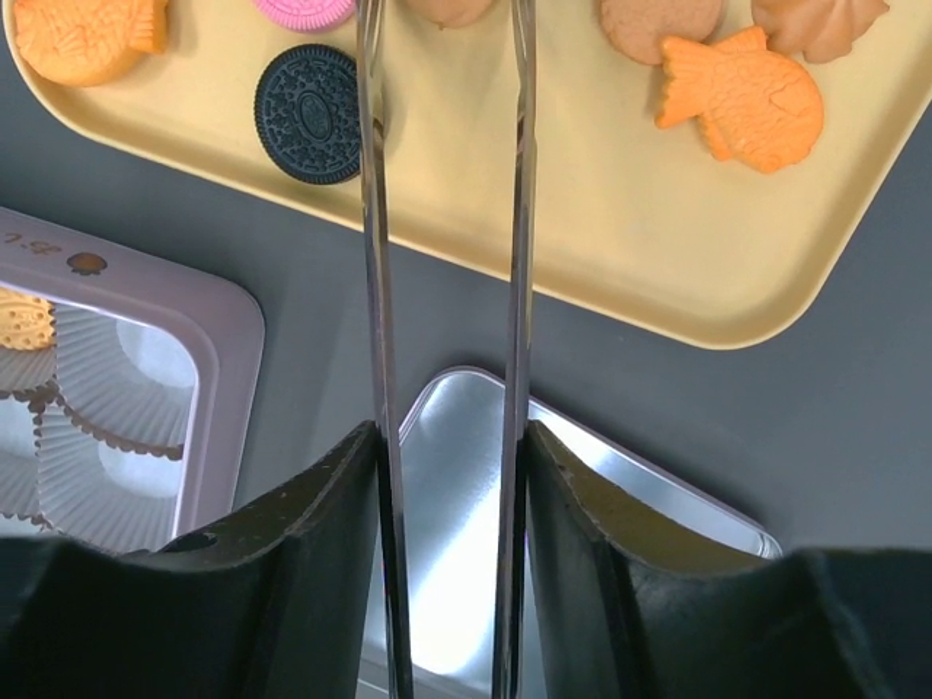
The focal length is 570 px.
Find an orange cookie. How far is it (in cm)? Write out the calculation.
Location: (635, 25)
Opposite edges: (605, 32), (711, 32)
Size in the image = 711 − 605 = 106 px
Actual size ≈ 3.5 cm
Distance from the camera = focal length × actual size / size in the image = 570 × 3.5 / 106 = 18.8 cm
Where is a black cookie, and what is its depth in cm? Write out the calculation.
Location: (306, 93)
Opposite edges: (302, 46), (311, 182)
Size in the image = √((311 − 302)² + (182 − 46)²) = 136 px
Actual size ≈ 4.5 cm
Distance from the camera = focal length × actual size / size in the image = 570 × 4.5 / 136 = 18.9 cm
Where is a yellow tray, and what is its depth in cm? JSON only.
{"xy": [693, 248], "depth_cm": 22.1}
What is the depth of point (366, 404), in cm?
25.6
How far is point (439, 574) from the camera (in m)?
0.288
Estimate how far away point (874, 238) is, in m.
0.218
